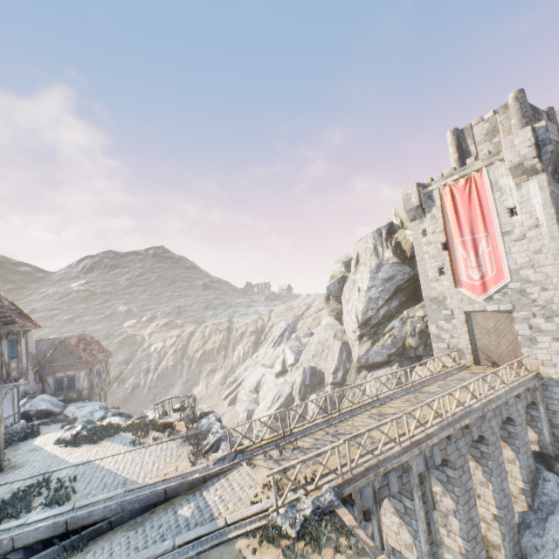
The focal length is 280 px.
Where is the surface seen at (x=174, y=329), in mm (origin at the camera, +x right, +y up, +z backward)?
(-27089, -12926, -71938)

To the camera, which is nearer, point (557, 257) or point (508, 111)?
point (557, 257)

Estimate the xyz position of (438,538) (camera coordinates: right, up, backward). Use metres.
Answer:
(6.35, -10.32, -11.13)

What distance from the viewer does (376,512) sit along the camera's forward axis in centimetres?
986

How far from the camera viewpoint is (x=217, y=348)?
6000 centimetres

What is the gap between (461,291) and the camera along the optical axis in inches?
816

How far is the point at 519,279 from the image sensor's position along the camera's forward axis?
1775cm

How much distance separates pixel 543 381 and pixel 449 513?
33.5 feet

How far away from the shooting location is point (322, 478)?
385 inches

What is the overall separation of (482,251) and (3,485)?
96.5 feet

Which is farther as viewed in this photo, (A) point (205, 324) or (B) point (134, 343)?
(A) point (205, 324)

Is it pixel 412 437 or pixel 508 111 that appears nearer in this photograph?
pixel 412 437

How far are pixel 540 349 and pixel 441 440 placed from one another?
10.4 metres

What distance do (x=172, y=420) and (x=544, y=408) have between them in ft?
71.8

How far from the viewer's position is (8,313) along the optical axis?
15.1 metres

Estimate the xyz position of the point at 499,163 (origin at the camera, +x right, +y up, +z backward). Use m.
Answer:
(14.29, 7.53, -18.19)

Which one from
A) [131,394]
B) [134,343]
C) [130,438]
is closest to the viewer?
[130,438]

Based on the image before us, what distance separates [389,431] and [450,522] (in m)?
5.34

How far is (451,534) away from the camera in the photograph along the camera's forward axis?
12.9 meters

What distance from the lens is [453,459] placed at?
12.6 meters

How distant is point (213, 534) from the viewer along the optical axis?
7988 millimetres

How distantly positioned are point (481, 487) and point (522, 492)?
10.8 ft

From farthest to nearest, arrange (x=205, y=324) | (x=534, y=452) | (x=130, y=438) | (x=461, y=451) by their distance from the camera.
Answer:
(x=205, y=324) → (x=534, y=452) → (x=130, y=438) → (x=461, y=451)
